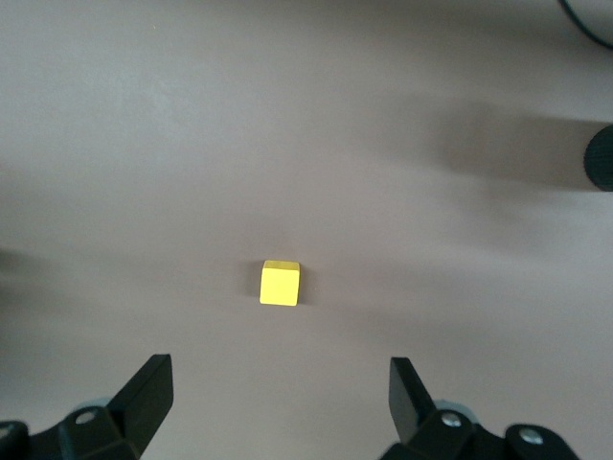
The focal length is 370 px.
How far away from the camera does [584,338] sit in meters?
0.555

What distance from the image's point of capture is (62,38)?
0.490 meters

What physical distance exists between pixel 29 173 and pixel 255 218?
32.4cm

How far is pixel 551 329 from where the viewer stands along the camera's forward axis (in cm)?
55.3

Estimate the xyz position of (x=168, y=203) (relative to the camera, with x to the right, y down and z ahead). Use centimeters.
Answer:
(-19.9, -3.9, 52.4)

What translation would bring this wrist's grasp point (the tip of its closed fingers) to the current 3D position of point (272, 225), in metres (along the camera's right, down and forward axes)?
(-0.041, -0.068, 0.365)

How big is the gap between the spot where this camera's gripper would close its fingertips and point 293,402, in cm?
45.4

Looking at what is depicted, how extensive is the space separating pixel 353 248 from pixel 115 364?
402 mm

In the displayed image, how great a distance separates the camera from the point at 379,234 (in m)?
0.531

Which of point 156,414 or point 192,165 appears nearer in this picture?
point 156,414

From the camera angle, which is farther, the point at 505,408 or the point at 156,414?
the point at 505,408

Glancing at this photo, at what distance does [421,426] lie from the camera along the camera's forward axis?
4.08 inches

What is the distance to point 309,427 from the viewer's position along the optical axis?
0.577m

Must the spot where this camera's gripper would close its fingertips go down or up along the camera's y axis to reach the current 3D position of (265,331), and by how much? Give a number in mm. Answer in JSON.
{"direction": "down", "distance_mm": 89}

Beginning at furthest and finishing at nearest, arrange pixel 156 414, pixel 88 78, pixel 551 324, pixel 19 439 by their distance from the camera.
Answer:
pixel 551 324, pixel 88 78, pixel 156 414, pixel 19 439

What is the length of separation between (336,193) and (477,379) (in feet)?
1.181

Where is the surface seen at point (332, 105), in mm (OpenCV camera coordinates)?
(33, -171, 504)

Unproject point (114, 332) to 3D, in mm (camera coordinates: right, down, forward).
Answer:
(-292, 151, 553)

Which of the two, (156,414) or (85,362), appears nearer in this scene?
(156,414)

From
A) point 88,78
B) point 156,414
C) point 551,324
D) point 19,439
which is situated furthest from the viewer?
point 551,324

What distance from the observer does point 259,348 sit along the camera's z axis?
557 mm

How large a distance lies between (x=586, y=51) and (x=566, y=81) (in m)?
0.045

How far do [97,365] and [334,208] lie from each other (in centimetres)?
43.2

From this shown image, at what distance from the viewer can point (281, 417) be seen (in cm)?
57.4

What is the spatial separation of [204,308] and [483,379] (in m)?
0.438

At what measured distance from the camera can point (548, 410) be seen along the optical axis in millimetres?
572

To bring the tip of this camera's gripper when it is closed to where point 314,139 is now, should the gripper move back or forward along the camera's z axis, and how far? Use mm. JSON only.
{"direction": "forward", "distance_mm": 347}
